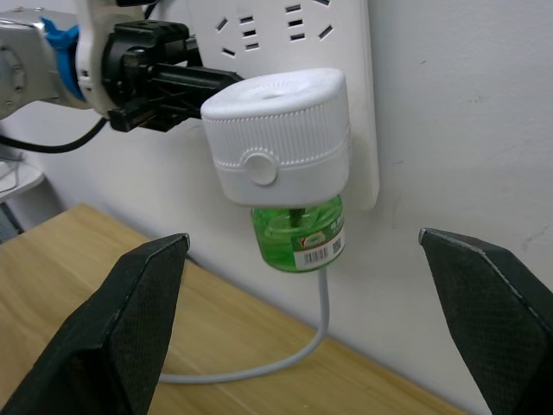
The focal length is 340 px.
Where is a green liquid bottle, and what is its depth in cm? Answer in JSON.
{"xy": [299, 233], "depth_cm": 15.1}
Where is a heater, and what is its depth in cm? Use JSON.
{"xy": [276, 137], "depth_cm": 11.8}
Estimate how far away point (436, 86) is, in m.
0.167
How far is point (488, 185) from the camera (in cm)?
17.6
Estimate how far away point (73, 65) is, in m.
0.207
